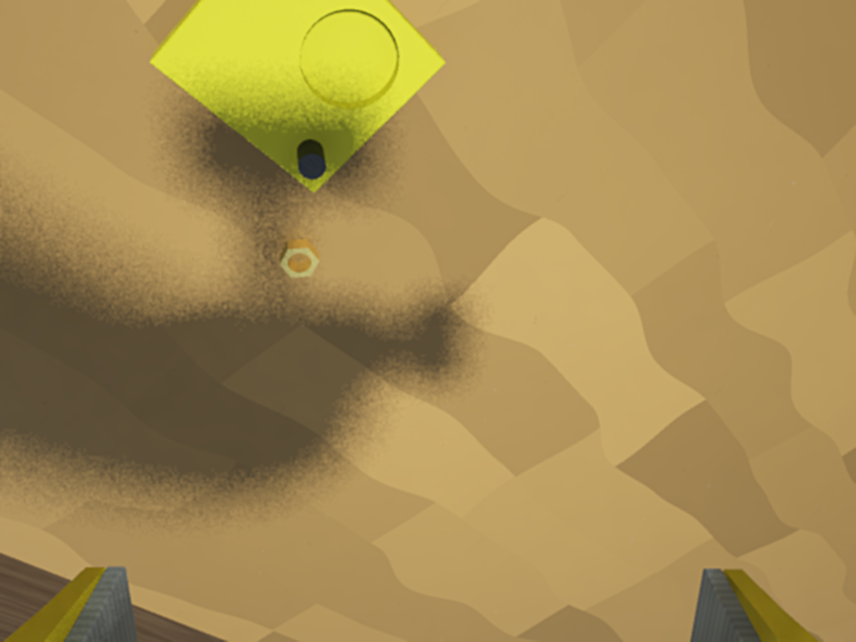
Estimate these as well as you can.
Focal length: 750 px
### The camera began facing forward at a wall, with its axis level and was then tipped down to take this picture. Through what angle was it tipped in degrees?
51

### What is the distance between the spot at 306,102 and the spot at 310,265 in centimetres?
6.5

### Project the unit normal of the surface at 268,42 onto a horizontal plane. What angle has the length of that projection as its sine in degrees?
0

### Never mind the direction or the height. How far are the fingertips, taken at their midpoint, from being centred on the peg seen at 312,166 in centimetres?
2.5

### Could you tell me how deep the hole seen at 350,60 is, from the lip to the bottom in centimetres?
0.6

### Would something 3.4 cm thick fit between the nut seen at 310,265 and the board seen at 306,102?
Nope

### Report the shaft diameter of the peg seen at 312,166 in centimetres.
0.9

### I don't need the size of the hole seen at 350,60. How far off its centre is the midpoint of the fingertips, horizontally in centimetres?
1.2

